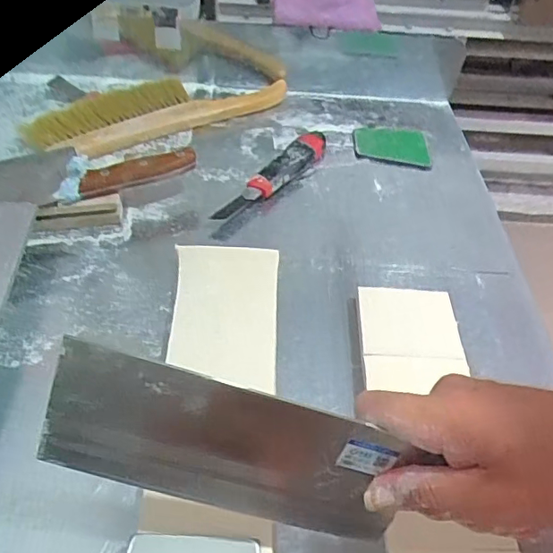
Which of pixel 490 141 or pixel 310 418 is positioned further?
pixel 490 141

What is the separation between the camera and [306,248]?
0.583 m

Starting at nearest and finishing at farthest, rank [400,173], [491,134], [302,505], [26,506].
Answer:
[302,505]
[26,506]
[400,173]
[491,134]

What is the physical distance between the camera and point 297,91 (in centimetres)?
79.8

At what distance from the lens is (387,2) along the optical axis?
1400 millimetres

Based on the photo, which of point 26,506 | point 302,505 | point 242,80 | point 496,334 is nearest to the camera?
point 302,505

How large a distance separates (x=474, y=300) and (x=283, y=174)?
0.253 m

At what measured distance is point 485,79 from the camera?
2.008 meters

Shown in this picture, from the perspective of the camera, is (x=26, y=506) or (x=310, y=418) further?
(x=26, y=506)

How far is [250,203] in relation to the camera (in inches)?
23.83

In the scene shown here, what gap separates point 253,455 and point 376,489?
0.070 metres

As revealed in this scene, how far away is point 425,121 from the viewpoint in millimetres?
775

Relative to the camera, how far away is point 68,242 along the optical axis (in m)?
0.556

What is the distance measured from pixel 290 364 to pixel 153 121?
1.257 ft

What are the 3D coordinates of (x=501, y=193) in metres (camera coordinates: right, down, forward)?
(0.898, -0.330, 2.165)

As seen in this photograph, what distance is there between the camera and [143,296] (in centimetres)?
51.9

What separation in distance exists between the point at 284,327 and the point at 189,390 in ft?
0.778

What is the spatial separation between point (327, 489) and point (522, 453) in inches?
4.30

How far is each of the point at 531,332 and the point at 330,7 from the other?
1.565 ft

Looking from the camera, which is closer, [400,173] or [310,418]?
[310,418]

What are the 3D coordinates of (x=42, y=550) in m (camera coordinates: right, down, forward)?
(-0.158, 0.185, 0.366)

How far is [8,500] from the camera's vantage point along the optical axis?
38.8 cm

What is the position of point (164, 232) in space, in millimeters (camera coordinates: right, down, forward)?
(-121, -48, 584)
